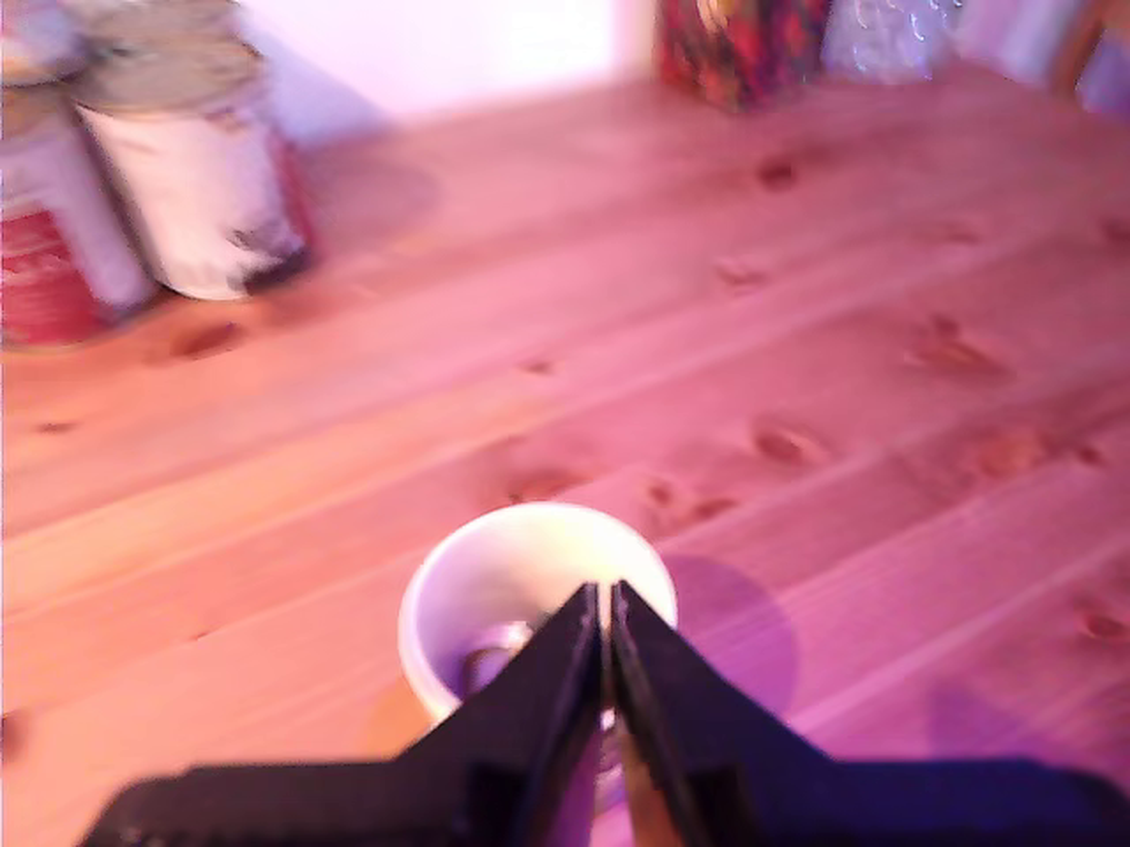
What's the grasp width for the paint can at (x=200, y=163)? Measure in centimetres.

9.2 centimetres

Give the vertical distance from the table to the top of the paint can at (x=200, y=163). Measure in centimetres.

12.7 centimetres

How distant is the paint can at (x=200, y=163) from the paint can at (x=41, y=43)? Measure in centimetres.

8.3 centimetres

